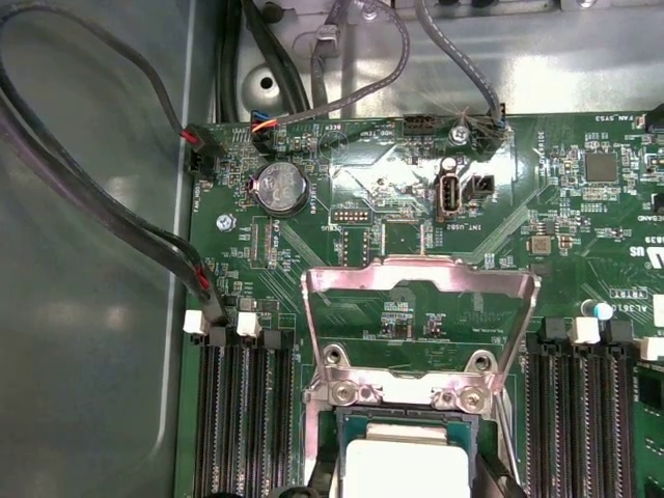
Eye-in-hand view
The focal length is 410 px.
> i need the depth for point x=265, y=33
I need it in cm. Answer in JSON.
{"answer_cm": 19.4}
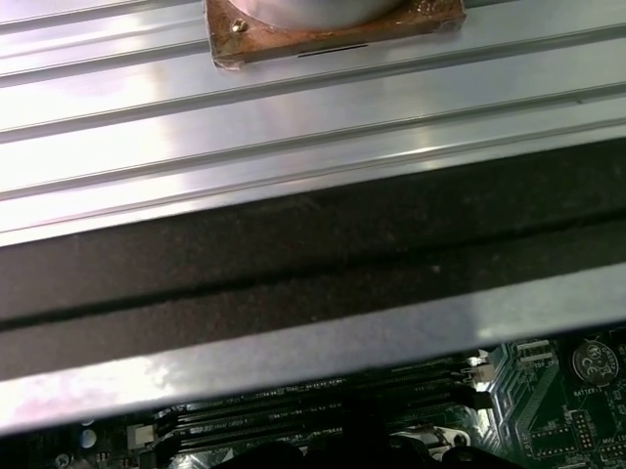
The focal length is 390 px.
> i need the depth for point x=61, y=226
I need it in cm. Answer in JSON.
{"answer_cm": 22.6}
